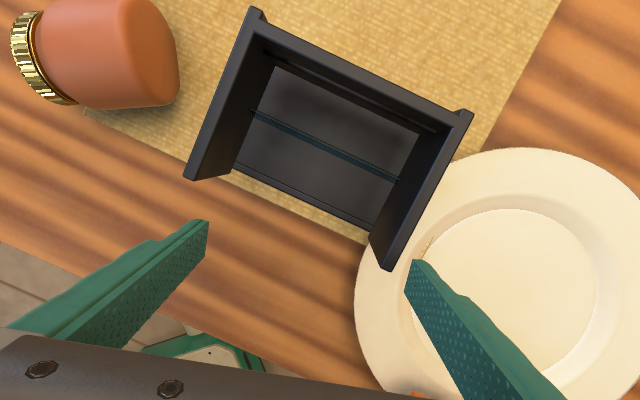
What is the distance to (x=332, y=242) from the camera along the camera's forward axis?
0.351m

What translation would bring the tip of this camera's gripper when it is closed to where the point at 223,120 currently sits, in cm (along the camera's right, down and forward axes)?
(-5.9, -9.1, 1.6)

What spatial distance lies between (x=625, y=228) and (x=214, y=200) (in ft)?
1.374

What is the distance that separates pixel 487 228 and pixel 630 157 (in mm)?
158

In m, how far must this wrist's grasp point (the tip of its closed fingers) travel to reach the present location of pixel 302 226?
0.145

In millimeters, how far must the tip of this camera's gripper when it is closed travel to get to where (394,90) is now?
120

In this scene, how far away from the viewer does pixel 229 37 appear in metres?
0.313

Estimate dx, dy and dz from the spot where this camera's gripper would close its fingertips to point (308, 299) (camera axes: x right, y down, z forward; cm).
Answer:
(-0.6, 7.5, 15.6)

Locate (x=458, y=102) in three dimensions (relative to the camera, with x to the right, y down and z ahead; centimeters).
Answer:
(13.5, -9.5, 31.4)

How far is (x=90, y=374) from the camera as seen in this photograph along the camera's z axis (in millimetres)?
62

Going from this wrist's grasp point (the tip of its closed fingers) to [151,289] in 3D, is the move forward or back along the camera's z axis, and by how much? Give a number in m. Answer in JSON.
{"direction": "back", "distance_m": 0.075}

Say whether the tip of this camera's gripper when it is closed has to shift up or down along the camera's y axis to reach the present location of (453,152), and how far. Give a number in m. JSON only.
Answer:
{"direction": "up", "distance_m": 0.068}

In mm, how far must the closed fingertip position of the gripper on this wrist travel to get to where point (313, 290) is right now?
167

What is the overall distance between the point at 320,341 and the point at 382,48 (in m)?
0.318

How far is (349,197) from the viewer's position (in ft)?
1.085

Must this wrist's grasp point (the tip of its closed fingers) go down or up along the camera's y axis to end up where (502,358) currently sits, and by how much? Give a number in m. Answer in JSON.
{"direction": "down", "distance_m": 0.019}

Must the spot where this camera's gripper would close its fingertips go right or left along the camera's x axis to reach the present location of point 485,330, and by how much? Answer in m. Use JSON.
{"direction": "right", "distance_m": 0.074}

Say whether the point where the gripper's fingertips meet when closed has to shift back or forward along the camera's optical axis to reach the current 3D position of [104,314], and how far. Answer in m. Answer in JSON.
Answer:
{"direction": "back", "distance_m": 0.105}

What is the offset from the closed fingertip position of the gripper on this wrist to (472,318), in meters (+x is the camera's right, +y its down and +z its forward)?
(0.072, 0.014, -0.066)

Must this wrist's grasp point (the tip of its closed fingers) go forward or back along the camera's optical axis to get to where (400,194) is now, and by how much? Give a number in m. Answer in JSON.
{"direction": "forward", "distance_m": 0.052}
